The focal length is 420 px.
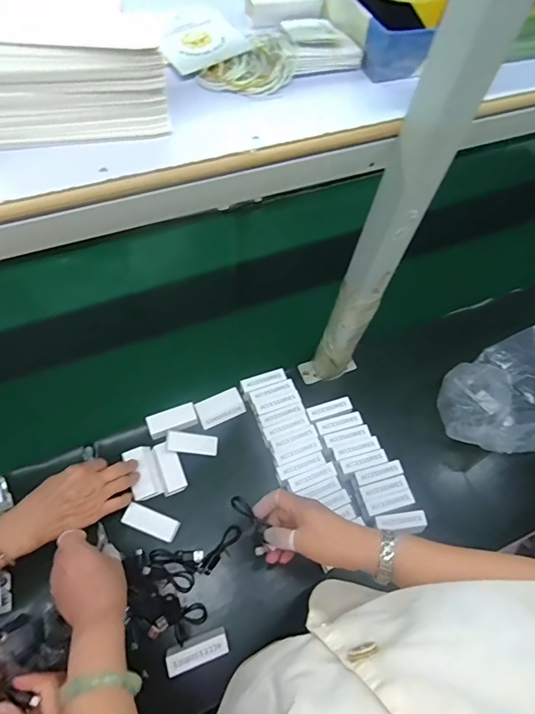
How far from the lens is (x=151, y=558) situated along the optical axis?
585mm

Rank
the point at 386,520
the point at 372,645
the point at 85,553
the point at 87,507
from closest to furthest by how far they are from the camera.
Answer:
the point at 372,645 < the point at 85,553 < the point at 87,507 < the point at 386,520

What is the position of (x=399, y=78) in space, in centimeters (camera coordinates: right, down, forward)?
(12.4, -26.1, 39.3)

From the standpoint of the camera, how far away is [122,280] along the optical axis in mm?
1058

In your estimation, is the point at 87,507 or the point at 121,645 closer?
the point at 121,645

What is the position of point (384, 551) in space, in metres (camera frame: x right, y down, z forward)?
(0.115, 0.190, 0.411)

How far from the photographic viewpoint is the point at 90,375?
36.12 inches

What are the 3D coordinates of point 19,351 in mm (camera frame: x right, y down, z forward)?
(-506, -11, 852)

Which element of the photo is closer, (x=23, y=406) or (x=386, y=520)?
(x=386, y=520)

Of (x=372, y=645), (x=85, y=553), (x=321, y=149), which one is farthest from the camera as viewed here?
(x=85, y=553)

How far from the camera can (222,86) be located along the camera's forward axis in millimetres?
365

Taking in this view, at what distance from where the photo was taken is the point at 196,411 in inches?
26.73

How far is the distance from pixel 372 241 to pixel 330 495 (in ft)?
1.198

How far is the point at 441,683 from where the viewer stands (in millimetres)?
236

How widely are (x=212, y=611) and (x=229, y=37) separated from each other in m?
0.668

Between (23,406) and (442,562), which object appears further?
(23,406)

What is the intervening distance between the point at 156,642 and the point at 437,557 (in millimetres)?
381

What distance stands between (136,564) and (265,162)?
0.535m

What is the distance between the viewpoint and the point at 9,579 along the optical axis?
1.842 feet

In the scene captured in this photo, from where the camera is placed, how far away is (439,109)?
13.14 inches

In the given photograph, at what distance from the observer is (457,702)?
222 millimetres

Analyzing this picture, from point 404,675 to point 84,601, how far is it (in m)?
0.340

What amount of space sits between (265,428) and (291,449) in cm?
5.2
